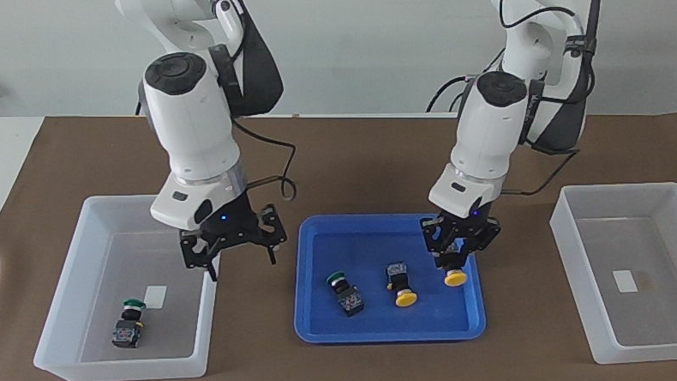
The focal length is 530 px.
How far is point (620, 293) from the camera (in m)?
0.980
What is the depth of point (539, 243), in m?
1.047
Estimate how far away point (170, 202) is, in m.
0.650
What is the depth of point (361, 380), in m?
0.879
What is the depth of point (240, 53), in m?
0.678
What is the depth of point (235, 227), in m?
0.722
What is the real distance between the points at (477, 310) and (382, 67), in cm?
122.9
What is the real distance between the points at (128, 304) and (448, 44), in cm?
139.2
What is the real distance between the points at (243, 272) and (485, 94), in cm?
55.7
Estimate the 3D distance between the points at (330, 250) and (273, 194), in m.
0.187
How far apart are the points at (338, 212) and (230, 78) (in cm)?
46.1
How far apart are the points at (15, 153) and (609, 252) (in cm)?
126.7
